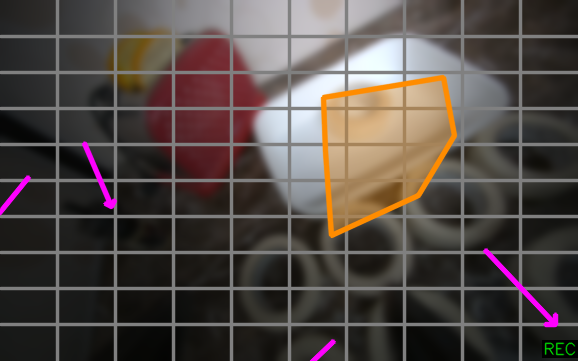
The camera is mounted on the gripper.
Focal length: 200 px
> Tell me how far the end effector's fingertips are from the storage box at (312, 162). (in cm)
About 31cm.
